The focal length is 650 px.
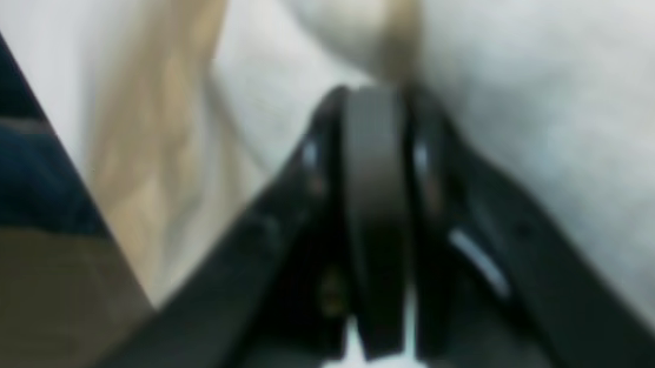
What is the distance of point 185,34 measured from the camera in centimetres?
20.7

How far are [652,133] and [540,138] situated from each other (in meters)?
0.021

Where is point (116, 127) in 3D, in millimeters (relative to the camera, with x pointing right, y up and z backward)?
(-75, 20, -243)

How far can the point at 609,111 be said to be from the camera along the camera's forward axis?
10.7 cm

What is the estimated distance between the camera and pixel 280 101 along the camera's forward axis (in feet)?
0.545

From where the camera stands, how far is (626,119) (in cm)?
10.5

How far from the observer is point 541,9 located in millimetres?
113

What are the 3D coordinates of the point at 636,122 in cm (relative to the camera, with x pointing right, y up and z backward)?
(5.2, 1.0, -10.3)

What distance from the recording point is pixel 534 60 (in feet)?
0.377

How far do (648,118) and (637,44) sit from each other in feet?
0.041

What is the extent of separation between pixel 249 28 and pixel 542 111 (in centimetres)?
9.0

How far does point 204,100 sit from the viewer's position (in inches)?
7.75

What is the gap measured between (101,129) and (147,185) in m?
0.041

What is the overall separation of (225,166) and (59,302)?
5.531 feet

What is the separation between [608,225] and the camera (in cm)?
10.6

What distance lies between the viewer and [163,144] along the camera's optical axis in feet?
0.717

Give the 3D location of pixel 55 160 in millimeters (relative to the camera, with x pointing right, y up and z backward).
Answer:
(-356, 31, -902)
